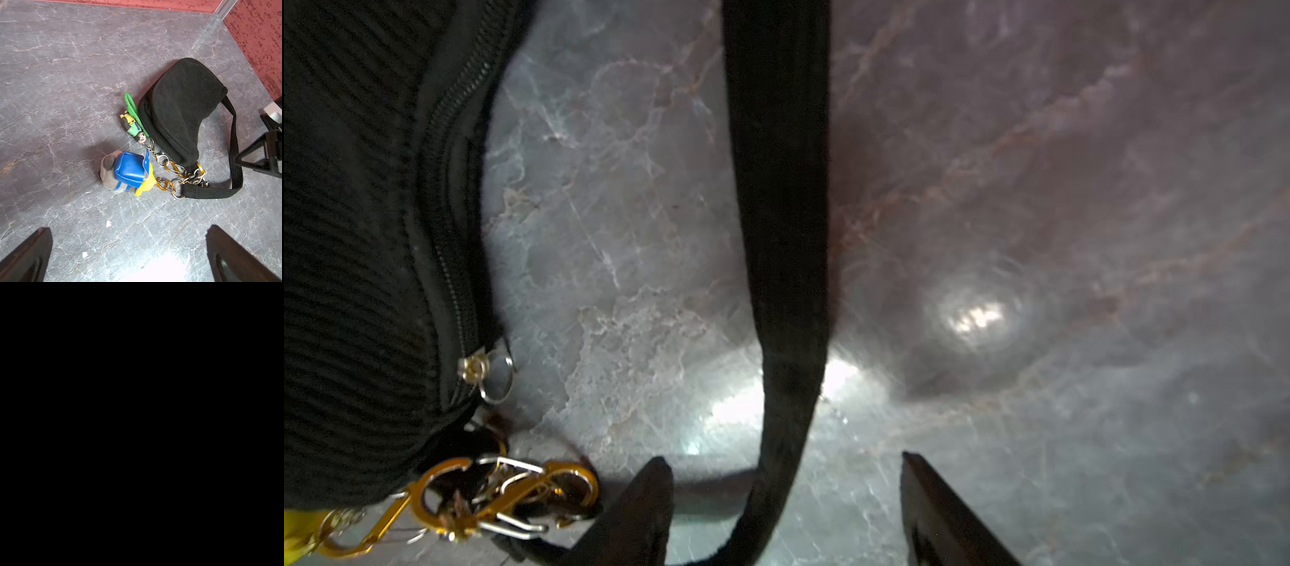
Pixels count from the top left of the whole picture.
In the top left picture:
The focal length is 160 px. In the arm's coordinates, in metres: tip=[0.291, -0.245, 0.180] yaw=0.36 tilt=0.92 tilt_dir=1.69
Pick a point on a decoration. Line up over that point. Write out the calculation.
Decoration: pixel (129, 171)
Spot straight below the gripper: (94, 224)
Error right in the image ≈ 0.033 m
Error up in the image ≈ 0.063 m
Image right, in the arm's axes = (cos(yaw), sin(yaw)) = (cos(0.36), sin(0.36)) = (0.936, 0.352)
Image up, in the arm's axes = (-sin(yaw), cos(yaw)) = (-0.352, 0.936)
Move = error right × image right + error up × image up = 0.033 × (0.936, 0.352) + 0.063 × (-0.352, 0.936) = (0.009, 0.071) m
Goal = tip + move = (0.291, -0.245) + (0.009, 0.071) = (0.300, -0.174) m
Length of the move = √(0.009² + 0.071²) = 0.072 m
Lined up before the move (within 0.02 m)? 0.072 ≥ 0.02, so no
